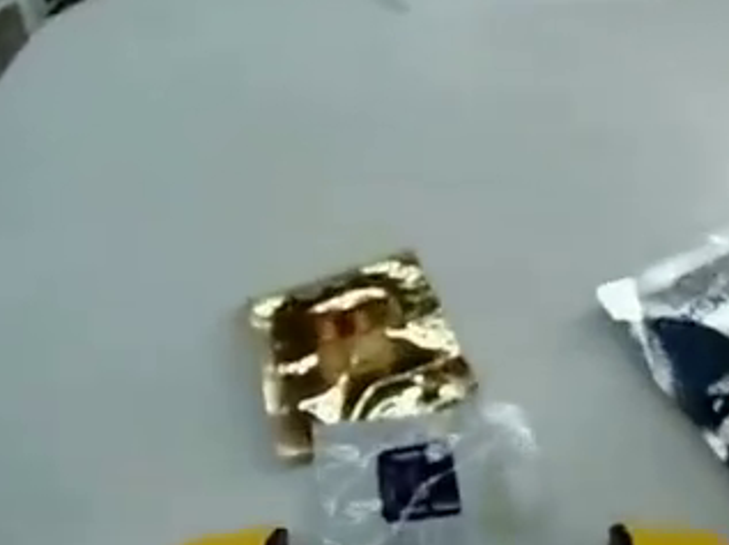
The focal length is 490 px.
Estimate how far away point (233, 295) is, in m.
0.17
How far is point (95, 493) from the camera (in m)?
0.12
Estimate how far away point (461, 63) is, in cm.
26.7
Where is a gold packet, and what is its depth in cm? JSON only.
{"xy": [357, 341], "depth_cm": 15.6}
